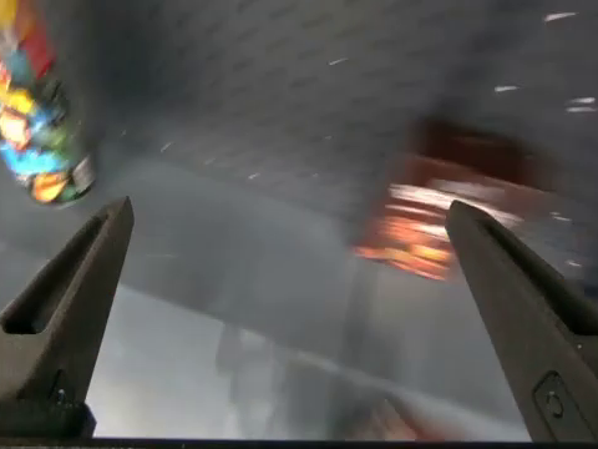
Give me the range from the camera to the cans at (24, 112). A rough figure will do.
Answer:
About 12 in.
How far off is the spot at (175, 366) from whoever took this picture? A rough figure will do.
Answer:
About 14 in.
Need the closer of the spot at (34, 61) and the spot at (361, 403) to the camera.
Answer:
The spot at (34, 61).
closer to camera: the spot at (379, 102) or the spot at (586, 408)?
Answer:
The spot at (586, 408).
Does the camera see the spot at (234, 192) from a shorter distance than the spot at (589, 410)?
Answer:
Nope.
